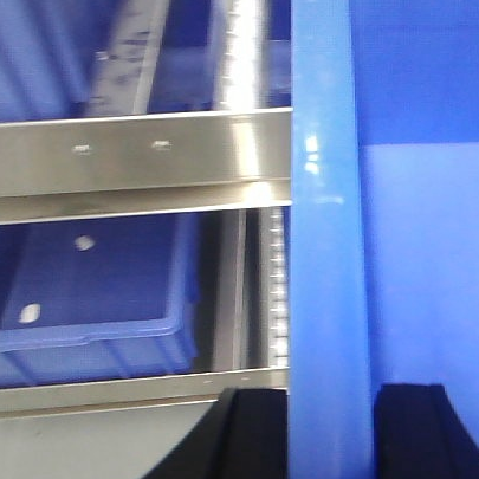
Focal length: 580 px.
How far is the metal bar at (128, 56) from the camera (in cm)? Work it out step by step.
Real size ≈ 4.1 cm
Edges: (107, 52), (156, 62)
Size in the image = √((156 - 107)² + (62 - 52)²) = 50 px
Depth = focal length · real size / size in the image = 580 · 4.1 / 50 = 47.6 cm
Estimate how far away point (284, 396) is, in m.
0.105
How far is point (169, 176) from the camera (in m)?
0.465
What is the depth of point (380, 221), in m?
0.318
